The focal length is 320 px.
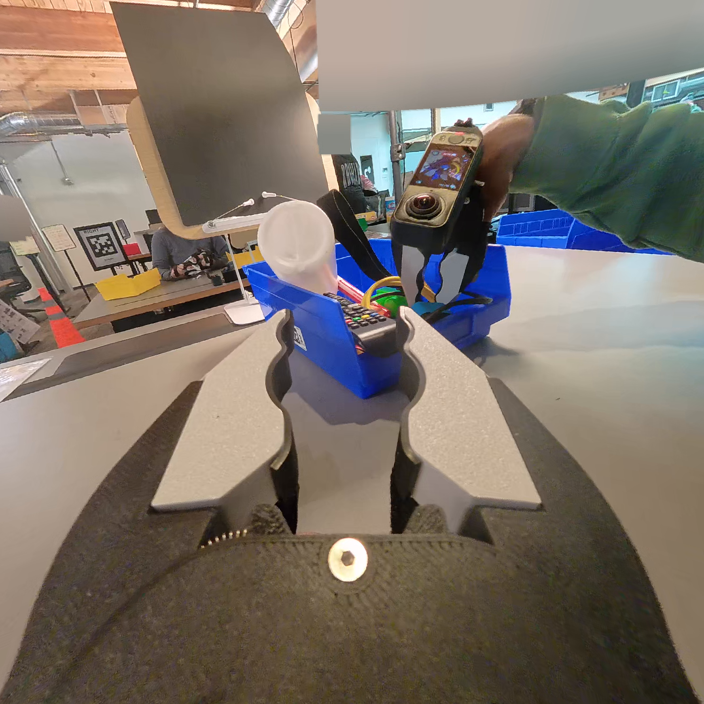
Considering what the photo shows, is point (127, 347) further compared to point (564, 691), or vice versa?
point (127, 347)

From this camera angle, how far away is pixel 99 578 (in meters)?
0.052

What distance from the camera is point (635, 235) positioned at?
0.302 meters

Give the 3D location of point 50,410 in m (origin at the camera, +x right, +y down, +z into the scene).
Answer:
(-0.349, 0.066, 0.365)

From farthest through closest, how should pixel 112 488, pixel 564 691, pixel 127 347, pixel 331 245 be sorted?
pixel 127 347, pixel 331 245, pixel 112 488, pixel 564 691

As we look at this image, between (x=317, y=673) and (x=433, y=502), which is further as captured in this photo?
(x=433, y=502)

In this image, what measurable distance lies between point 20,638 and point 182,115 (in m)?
0.681

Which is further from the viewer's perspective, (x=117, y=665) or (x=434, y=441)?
(x=434, y=441)

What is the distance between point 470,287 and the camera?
15.09 inches

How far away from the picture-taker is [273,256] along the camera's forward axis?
292mm

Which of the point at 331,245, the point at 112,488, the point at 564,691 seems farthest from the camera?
the point at 331,245

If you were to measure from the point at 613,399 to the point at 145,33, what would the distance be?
0.862 metres

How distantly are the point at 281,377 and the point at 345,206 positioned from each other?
0.307 meters

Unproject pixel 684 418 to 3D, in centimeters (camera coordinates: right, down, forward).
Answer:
(23.4, 4.6, 22.9)

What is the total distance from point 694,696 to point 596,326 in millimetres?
405

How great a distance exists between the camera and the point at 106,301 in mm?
1760

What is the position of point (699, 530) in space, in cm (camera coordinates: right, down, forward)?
(17.3, 8.8, 16.4)

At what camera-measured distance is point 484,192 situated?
29.7cm

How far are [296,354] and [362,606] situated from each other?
1.223ft

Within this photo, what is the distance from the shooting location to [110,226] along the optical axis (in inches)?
91.99

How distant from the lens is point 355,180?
3449 mm

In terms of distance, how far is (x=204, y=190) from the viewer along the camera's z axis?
0.555m

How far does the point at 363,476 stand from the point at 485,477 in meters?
0.166
